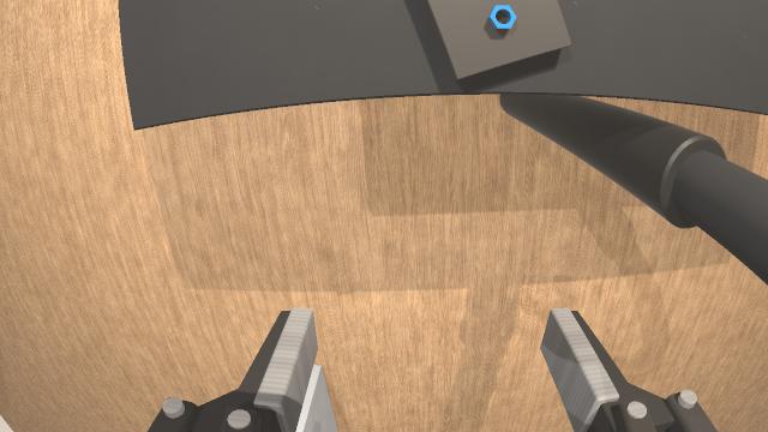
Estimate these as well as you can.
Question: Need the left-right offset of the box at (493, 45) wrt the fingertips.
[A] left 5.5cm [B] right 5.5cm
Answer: B

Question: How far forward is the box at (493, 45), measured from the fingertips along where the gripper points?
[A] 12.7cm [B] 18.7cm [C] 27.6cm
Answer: B

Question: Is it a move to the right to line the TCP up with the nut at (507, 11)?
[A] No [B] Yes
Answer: B

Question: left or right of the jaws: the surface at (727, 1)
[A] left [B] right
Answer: B

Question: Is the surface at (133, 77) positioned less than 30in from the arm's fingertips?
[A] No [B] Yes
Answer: B

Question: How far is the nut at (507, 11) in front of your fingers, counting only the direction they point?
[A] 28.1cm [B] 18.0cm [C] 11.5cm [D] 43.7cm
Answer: B

